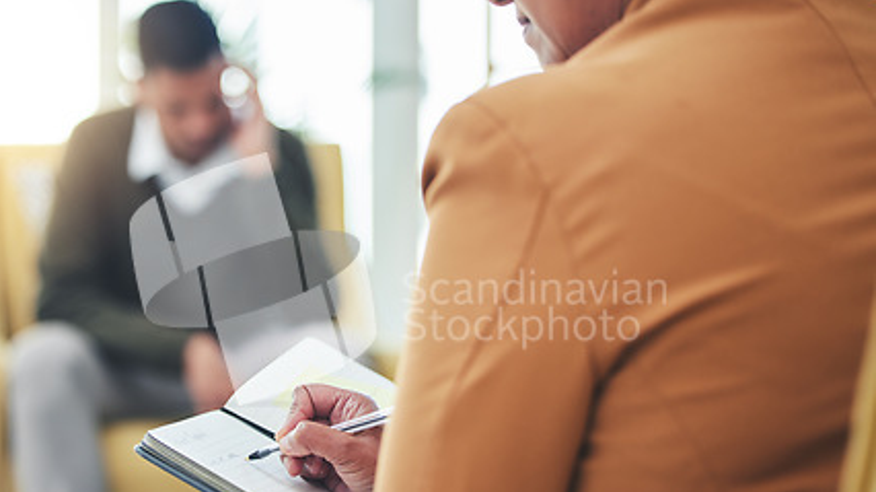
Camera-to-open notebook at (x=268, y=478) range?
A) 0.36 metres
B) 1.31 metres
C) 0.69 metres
B) 1.31 metres
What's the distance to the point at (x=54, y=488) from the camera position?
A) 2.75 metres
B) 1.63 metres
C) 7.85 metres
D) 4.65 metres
A) 2.75 metres
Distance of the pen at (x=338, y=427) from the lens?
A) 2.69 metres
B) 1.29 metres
B) 1.29 metres
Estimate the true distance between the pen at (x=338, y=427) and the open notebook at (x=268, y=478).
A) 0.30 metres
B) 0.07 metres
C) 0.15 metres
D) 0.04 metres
B) 0.07 metres
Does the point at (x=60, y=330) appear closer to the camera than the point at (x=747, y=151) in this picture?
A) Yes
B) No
B) No
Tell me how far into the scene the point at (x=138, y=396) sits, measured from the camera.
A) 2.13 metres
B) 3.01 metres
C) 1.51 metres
B) 3.01 metres
